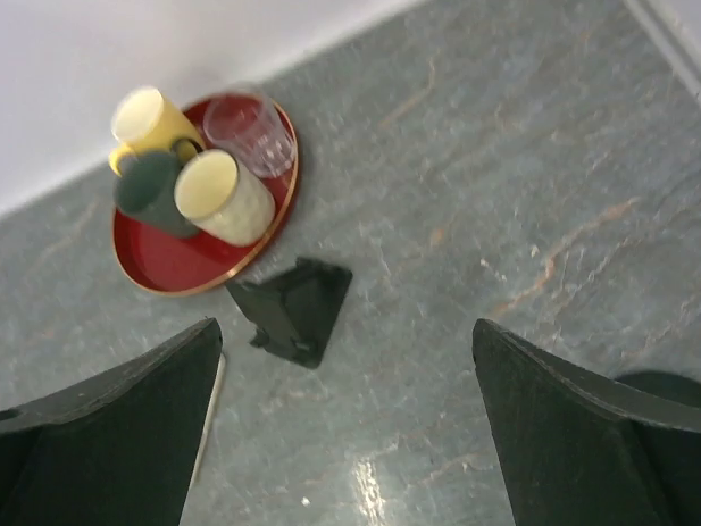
(1) Please report the distance between the lens and the surface at x=689, y=216. Use centimeters.
Solution: 38.0 cm
(2) What distance separates the surface at x=501, y=491 from the camera (centimeters)?
Solution: 36.4 cm
(3) Next: the surface at x=328, y=69 or the surface at x=395, y=367, which is closer to the camera?
Solution: The surface at x=395, y=367
